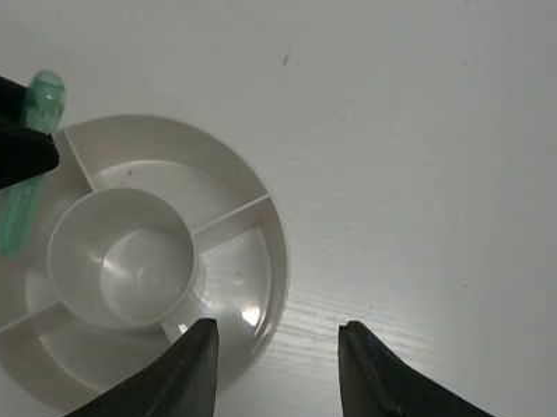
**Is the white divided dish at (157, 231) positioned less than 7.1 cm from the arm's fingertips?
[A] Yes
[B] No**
[B] No

